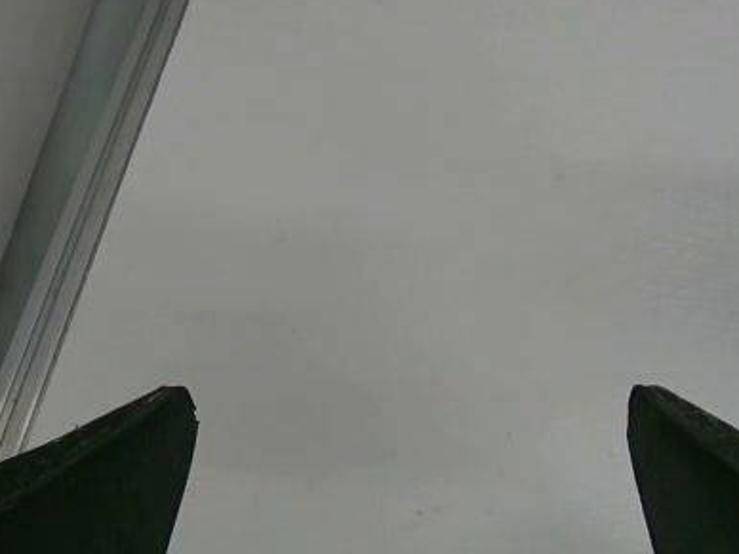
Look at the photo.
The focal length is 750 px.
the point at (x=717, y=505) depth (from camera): 10 centimeters
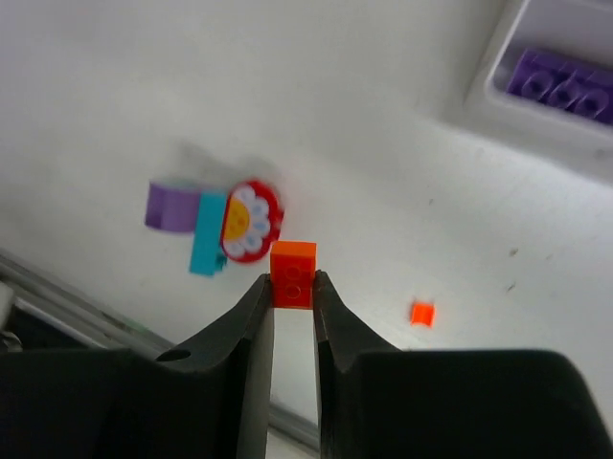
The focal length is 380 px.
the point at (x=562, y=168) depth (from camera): 26 centimeters
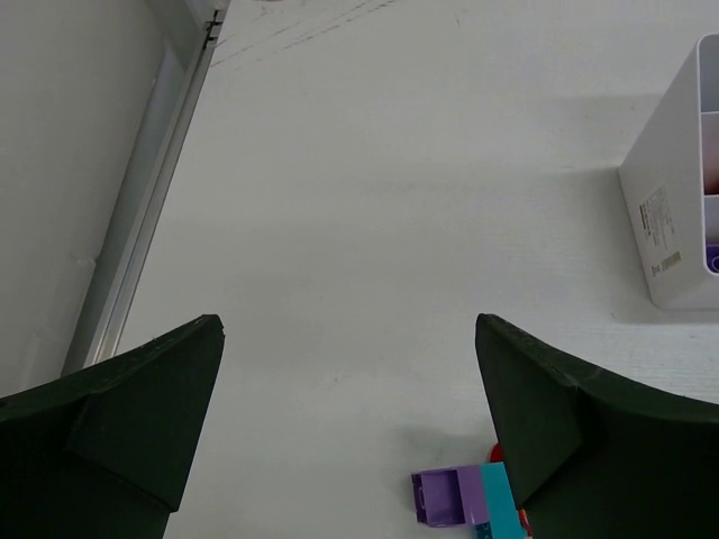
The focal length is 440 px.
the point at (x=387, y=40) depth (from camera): 51 centimeters
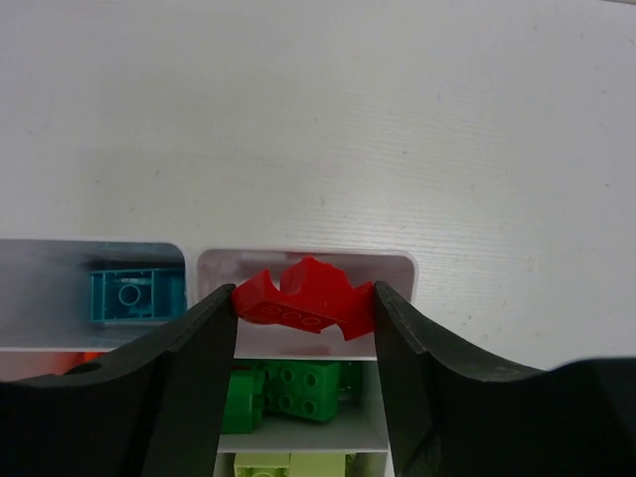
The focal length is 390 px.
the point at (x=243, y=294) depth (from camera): 14 centimeters
